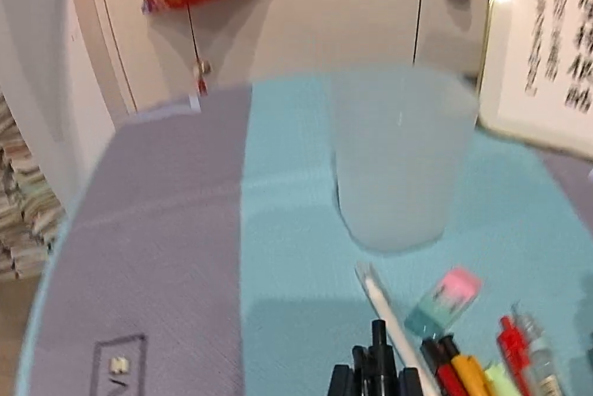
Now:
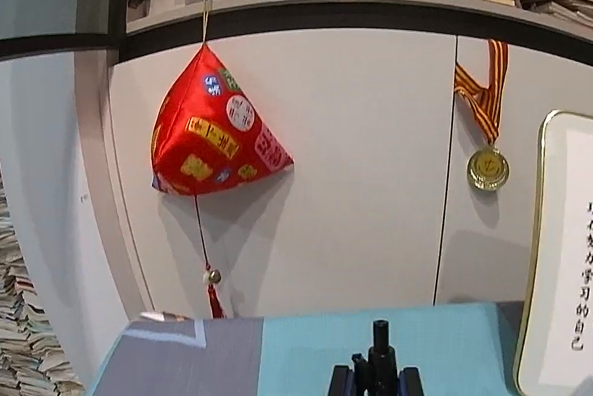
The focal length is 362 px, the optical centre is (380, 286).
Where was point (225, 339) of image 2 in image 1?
[216, 102]
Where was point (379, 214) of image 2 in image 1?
[356, 13]
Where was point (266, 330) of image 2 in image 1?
[254, 94]
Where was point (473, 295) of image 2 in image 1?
hidden
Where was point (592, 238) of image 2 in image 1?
[540, 8]
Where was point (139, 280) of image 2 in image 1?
[127, 102]
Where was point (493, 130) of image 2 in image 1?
out of view
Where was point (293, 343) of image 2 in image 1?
[278, 95]
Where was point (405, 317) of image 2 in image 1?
[379, 77]
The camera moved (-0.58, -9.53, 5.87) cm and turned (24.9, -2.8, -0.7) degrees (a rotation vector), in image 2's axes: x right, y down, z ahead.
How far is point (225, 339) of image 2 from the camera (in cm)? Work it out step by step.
Same point in image 1: (216, 102)
Lens distortion: too large to triangulate
Depth by eye ≈ 32.8 cm
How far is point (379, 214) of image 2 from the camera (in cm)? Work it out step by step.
Same point in image 1: (356, 13)
Lens distortion: too large to triangulate
Depth by eye ≈ 53.7 cm
